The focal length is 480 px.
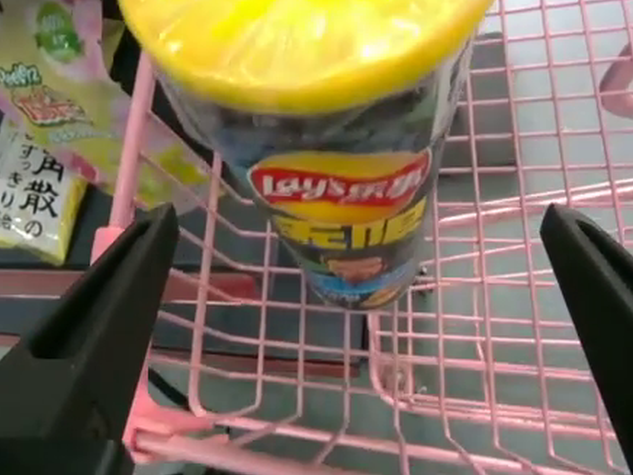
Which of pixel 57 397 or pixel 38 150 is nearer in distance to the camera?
pixel 57 397

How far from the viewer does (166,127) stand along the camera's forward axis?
0.340 m

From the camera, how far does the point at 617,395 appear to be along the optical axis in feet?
0.299

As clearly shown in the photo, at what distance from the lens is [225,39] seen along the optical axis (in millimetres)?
81

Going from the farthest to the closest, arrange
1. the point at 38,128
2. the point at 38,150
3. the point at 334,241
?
the point at 38,150
the point at 38,128
the point at 334,241

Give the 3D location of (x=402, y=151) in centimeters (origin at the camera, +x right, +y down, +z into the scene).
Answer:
(1.9, -1.9, 10.8)

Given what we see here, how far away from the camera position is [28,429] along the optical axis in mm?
66

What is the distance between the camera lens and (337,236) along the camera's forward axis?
0.149m

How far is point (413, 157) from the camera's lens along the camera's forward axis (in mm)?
113

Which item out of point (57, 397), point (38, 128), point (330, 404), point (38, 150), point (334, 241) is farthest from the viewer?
point (330, 404)

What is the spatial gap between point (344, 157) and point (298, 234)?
55 mm

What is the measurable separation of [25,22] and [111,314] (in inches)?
11.52

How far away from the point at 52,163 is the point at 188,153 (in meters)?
0.189

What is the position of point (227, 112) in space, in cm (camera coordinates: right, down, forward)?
(-1.7, -2.3, 8.9)

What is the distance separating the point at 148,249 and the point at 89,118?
10.57 inches

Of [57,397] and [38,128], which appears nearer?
[57,397]

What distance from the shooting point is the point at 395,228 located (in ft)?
0.501

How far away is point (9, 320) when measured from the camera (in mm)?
1007

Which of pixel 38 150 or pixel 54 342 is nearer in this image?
pixel 54 342

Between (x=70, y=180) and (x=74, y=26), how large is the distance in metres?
0.220

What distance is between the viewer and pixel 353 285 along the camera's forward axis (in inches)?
8.19

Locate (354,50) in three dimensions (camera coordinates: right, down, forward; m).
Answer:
(0.006, -0.031, 0.079)

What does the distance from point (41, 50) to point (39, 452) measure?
12.13 inches
